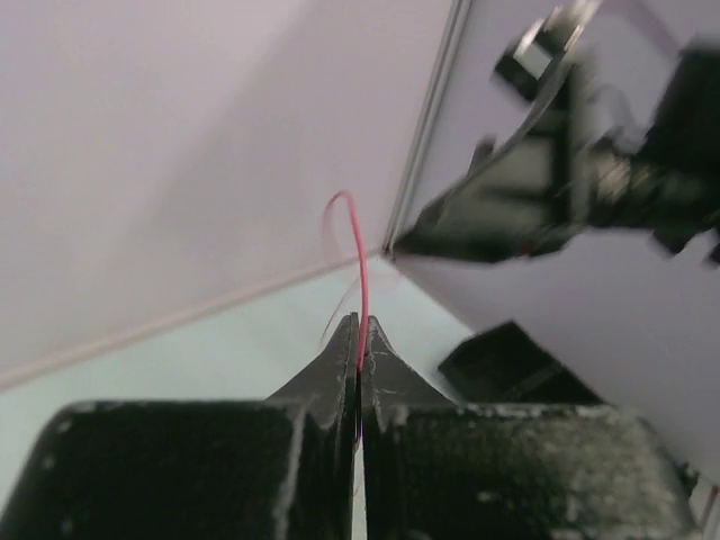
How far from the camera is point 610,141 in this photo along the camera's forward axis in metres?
0.287

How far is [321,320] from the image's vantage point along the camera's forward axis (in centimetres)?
84.8

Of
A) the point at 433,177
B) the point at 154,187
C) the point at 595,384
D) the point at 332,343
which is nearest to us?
the point at 332,343

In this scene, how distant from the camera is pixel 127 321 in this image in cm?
70.1

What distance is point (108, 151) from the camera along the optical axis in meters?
0.537

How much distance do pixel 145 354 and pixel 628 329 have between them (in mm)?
807

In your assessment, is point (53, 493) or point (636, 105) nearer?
point (53, 493)

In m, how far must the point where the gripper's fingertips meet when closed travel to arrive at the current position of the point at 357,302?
0.765

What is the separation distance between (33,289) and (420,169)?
29.16 inches

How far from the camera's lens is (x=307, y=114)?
71.6 cm

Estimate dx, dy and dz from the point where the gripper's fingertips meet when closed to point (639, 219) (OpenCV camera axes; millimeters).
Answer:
(182, -53, 135)

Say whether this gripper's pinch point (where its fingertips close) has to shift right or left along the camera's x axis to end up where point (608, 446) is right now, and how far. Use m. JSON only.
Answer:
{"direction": "right", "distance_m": 0.020}

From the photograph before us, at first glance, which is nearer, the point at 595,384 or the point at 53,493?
the point at 53,493

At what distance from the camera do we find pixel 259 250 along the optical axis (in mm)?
815

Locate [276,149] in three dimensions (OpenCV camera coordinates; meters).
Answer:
(-0.142, -0.202, 0.711)

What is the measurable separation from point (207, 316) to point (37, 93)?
43.2 cm

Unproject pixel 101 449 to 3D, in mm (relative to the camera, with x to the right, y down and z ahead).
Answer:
(-20, 13, 32)

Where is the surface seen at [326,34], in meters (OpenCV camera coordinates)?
(-0.056, -0.359, 0.655)

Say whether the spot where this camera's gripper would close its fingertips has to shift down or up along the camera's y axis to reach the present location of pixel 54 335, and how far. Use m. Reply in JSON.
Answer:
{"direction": "down", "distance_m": 0.072}

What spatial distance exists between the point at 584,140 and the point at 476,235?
0.080 meters

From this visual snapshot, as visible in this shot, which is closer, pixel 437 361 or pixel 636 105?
pixel 636 105

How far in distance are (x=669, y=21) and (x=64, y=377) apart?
39.61 inches

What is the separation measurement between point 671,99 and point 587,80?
67 mm

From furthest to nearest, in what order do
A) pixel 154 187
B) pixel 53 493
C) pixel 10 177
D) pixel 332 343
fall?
1. pixel 154 187
2. pixel 10 177
3. pixel 332 343
4. pixel 53 493

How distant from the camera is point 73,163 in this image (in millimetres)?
519

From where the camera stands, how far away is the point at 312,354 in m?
0.774

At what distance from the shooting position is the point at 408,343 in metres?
0.847
